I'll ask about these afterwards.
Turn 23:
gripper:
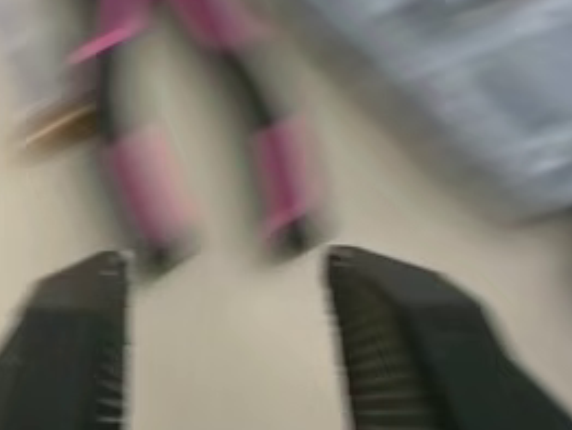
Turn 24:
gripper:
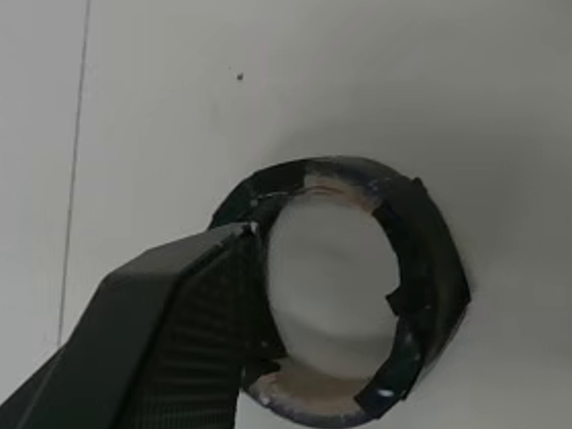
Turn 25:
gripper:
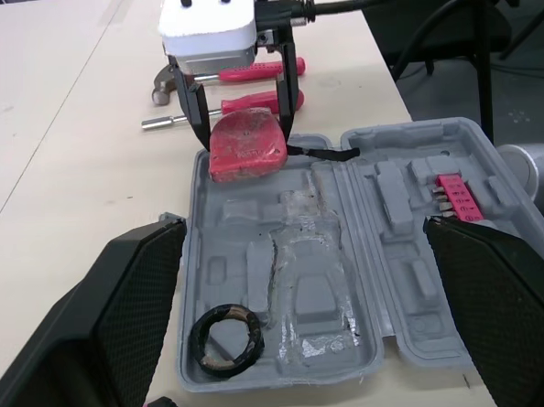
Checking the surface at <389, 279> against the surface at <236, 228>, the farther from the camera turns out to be the surface at <236, 228>.
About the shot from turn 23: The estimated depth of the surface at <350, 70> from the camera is 9.1 in.
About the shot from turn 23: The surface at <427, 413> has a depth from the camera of 2.7 in.
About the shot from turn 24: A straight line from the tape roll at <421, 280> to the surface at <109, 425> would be 2.3 in long.
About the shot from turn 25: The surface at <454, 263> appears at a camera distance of 3.4 in.
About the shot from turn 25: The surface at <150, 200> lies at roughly 12.1 in from the camera.
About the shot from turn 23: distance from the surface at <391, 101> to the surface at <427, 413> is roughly 6.7 in
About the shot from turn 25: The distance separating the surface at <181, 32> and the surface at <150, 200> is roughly 6.6 in.
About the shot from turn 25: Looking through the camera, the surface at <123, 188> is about 12.8 in away.
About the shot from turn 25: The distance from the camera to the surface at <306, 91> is 15.2 in.
